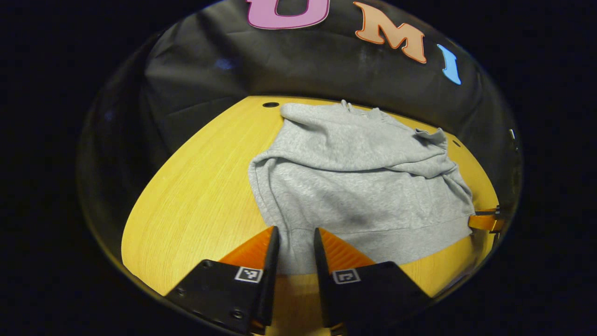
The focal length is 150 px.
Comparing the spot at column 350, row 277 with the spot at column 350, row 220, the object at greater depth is the spot at column 350, row 220.
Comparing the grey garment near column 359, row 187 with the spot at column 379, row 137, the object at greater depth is the spot at column 379, row 137.
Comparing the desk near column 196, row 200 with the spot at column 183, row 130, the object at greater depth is the spot at column 183, row 130.
